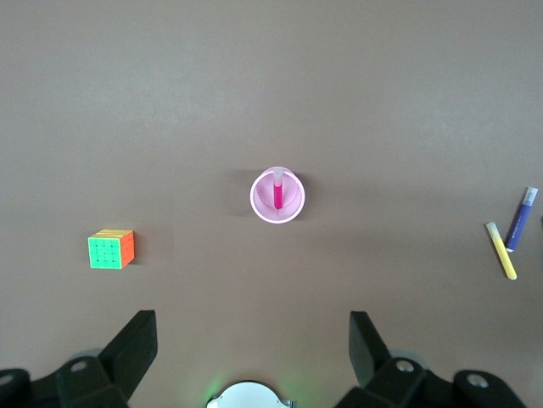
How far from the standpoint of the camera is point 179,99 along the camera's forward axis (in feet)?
1.991

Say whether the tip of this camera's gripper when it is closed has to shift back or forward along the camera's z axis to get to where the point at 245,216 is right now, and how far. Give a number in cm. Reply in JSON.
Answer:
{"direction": "forward", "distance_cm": 48.7}

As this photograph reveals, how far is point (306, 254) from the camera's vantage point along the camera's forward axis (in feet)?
2.188

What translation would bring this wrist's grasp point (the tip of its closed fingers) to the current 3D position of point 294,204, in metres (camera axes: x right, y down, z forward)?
(0.048, -0.068, 0.422)

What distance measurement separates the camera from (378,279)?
2.219 feet

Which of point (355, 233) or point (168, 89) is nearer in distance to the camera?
point (168, 89)

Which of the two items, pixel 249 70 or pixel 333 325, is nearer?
pixel 249 70

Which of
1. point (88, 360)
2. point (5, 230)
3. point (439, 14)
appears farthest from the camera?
point (5, 230)

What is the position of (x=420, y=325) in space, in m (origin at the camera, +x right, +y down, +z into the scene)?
(0.313, 0.252, 0.697)

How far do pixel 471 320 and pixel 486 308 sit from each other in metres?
0.040

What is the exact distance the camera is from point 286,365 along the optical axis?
721 mm

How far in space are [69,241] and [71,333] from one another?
0.210 metres

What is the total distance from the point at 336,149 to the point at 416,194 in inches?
7.12

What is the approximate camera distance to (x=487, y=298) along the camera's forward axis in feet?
2.242

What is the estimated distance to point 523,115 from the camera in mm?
606

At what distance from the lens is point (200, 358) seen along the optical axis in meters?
0.719

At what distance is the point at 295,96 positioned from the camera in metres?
0.604

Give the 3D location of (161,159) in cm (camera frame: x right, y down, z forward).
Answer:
(-21.6, -9.3, 63.0)

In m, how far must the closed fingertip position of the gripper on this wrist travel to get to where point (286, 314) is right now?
0.557

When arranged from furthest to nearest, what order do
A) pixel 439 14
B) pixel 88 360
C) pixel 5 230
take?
pixel 5 230 > pixel 439 14 > pixel 88 360

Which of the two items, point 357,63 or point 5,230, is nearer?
point 357,63

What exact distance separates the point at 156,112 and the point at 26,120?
24.9 cm

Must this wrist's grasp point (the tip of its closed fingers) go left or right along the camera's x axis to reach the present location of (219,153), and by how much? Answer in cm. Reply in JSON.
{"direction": "left", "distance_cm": 9.4}

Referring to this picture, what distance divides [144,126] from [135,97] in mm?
54

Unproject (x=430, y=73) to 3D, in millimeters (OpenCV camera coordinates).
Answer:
(285, -243, 593)

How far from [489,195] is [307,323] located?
44.7 centimetres

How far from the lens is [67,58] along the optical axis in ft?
1.946
